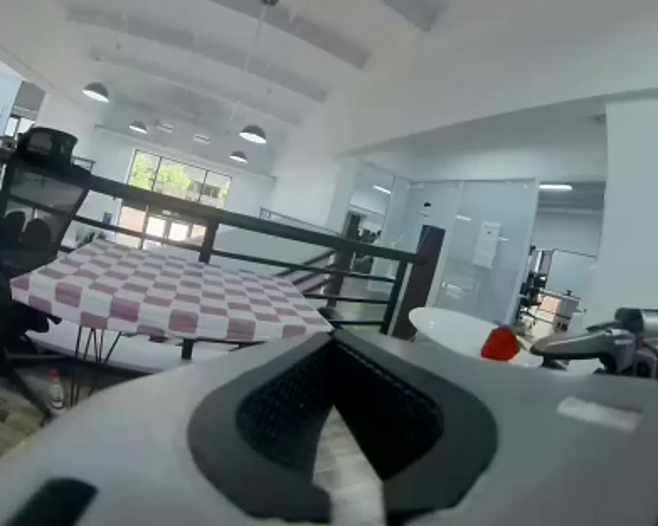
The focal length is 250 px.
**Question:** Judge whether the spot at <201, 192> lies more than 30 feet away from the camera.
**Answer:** no

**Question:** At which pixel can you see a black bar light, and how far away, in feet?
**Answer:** not in view

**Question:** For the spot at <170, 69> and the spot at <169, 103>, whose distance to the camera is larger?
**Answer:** the spot at <169, 103>

